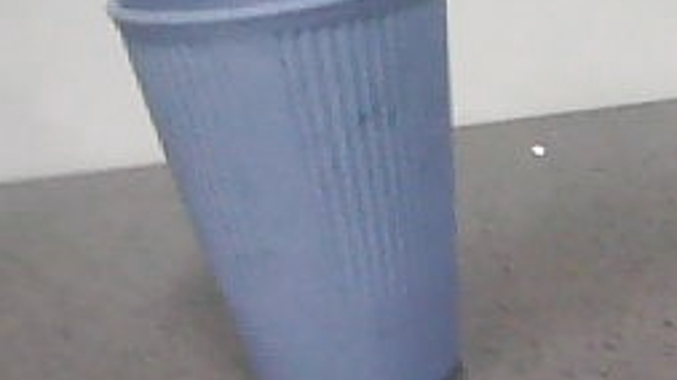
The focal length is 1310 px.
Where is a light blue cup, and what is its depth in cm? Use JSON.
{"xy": [290, 68], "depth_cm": 29.1}
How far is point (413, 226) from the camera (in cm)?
32.4
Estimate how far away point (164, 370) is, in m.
0.39
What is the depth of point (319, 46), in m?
0.29
